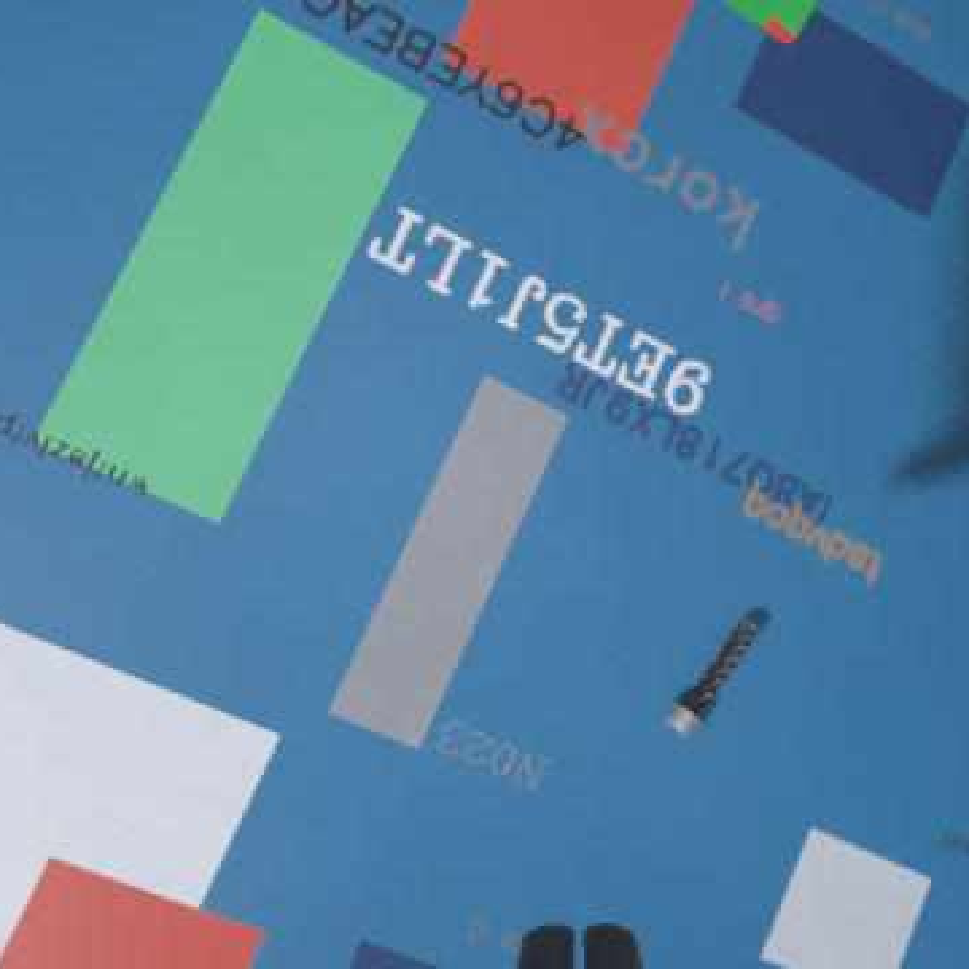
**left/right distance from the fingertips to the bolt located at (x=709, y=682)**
Maybe 1.1 inches to the right.

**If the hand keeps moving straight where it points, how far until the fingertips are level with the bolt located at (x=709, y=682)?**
Approx. 4.6 inches.

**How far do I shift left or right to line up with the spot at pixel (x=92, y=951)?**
It comes to 3.7 inches to the left.

